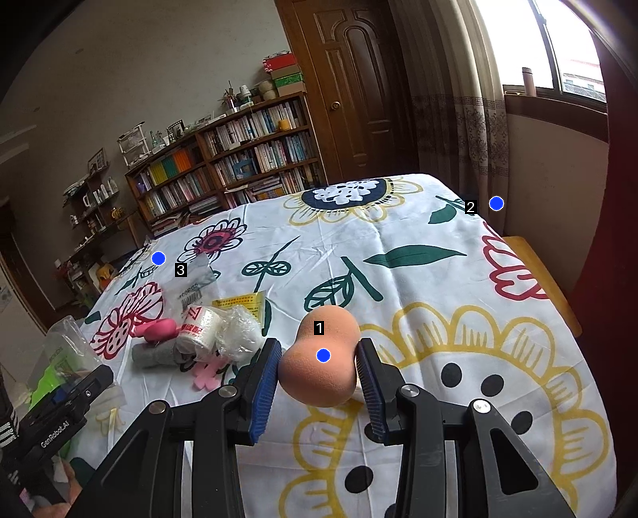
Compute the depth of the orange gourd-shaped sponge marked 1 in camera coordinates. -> approx. 102mm
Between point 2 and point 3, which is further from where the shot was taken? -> point 2
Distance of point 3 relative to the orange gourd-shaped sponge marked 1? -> approx. 492mm
